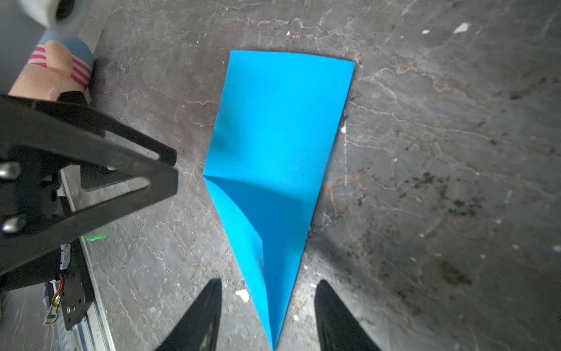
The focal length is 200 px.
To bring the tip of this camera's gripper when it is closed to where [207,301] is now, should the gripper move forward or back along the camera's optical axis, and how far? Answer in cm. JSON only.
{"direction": "back", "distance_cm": 1.7}

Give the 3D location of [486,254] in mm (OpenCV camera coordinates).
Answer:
(107, 36, 96)

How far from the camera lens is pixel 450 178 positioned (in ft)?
0.345

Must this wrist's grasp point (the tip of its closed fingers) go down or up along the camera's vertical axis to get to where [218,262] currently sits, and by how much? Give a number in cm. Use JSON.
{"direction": "down", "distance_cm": 2.1}

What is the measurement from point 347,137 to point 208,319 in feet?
0.401

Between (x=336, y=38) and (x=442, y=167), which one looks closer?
(x=442, y=167)

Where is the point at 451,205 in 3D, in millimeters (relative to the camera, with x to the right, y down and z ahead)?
(97, 15, 104)

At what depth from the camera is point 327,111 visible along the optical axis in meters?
0.138

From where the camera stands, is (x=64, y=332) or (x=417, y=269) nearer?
(x=417, y=269)

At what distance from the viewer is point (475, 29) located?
4.20 inches

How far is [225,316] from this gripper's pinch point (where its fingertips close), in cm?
9.8

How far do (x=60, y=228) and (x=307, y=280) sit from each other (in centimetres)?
13.8

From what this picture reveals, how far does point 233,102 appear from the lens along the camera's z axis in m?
0.173

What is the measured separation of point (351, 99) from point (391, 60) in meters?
0.031

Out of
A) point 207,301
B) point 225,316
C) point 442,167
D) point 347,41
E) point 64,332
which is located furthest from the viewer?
point 64,332

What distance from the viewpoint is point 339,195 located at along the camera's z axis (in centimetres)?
13.1

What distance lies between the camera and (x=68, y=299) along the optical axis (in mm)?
285

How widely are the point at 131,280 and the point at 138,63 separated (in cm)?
27.1

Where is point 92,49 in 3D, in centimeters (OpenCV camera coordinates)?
(-33.3, -22.5, 37.1)

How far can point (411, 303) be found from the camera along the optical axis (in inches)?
4.23

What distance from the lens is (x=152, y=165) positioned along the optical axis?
10.8cm

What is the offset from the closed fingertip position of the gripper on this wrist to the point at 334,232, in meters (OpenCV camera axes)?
(0.045, -0.015, 0.036)

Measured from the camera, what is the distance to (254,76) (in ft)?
0.547

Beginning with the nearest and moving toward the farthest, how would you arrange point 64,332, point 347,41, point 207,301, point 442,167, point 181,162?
point 207,301
point 442,167
point 347,41
point 181,162
point 64,332

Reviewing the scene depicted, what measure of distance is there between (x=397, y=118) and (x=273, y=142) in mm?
82

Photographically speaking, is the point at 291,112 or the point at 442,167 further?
the point at 291,112

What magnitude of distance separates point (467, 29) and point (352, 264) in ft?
0.462
